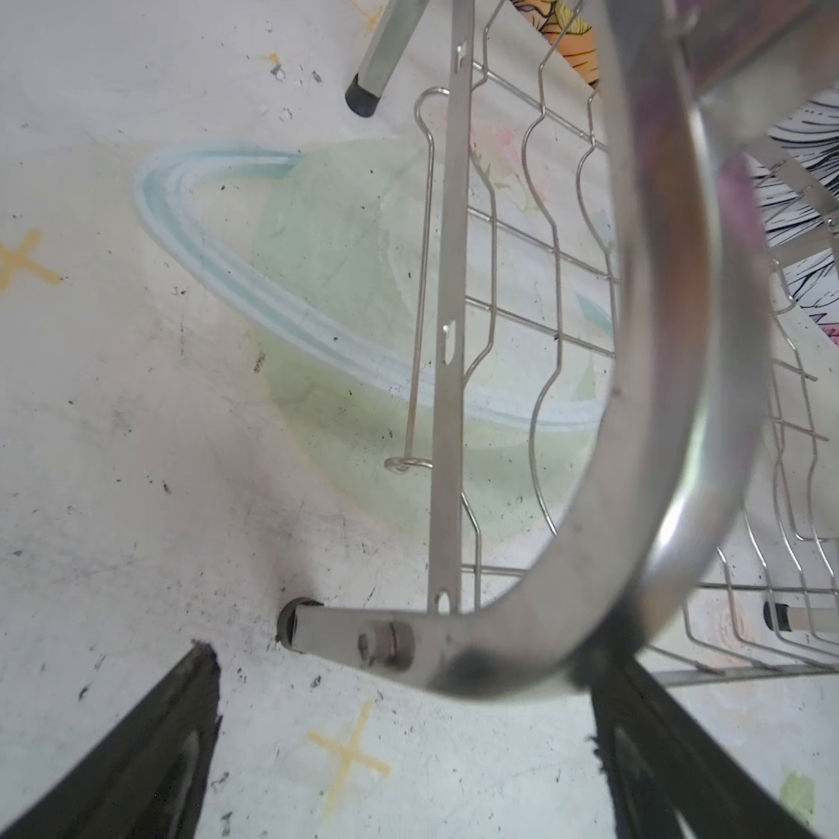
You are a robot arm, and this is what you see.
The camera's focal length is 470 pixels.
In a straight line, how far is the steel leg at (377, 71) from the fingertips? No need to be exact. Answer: 24cm, roughly.
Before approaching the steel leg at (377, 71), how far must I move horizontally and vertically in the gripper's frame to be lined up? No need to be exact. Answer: Move the gripper 1cm to the left and 12cm up.
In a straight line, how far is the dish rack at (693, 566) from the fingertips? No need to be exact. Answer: 6cm, roughly.
